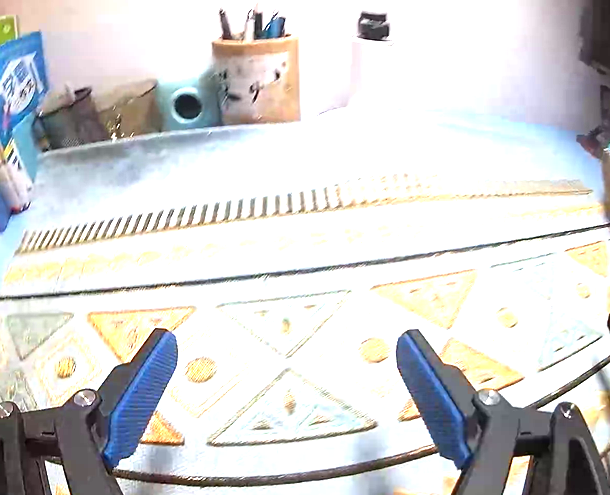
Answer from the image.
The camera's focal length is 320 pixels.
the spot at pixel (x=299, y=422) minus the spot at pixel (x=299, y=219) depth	-4.2 inches
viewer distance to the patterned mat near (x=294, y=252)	9.0 inches
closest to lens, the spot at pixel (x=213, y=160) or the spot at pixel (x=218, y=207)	The spot at pixel (x=218, y=207)
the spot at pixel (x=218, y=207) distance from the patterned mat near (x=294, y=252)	3.4 inches
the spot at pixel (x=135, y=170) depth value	11.5 inches
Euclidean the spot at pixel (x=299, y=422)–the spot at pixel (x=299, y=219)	6.2 inches
